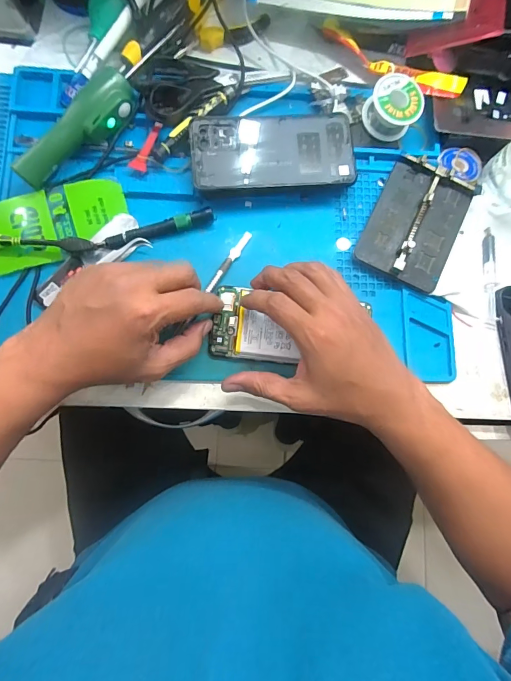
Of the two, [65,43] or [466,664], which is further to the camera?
[65,43]

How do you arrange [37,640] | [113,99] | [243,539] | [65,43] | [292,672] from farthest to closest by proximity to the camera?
[65,43], [113,99], [243,539], [37,640], [292,672]

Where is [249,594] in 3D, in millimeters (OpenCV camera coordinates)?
(-4, 167, 242)

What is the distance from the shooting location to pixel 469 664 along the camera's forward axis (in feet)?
0.701

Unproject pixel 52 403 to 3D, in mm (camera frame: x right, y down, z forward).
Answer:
(-154, 48, 279)

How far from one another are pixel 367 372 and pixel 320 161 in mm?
218

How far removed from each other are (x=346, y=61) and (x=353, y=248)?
0.724ft

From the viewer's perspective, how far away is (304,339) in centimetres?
28.6

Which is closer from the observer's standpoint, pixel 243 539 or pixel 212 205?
pixel 243 539

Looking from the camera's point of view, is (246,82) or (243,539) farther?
(246,82)

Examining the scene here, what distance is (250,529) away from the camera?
1.005ft

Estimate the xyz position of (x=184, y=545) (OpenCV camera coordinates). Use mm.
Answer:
(-56, 160, 288)

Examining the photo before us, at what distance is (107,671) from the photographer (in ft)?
0.628

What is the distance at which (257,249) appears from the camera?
0.375m

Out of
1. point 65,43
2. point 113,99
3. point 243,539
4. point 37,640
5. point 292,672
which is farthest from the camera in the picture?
point 65,43

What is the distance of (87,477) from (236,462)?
1.865 ft

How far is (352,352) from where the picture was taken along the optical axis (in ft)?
0.952

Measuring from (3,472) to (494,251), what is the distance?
4.083 ft

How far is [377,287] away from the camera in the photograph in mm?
376

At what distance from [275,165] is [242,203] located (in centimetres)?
4.9

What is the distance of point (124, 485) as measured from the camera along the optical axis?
53.1 centimetres

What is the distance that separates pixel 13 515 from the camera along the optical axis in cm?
103.0

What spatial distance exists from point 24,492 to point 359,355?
112.9 centimetres
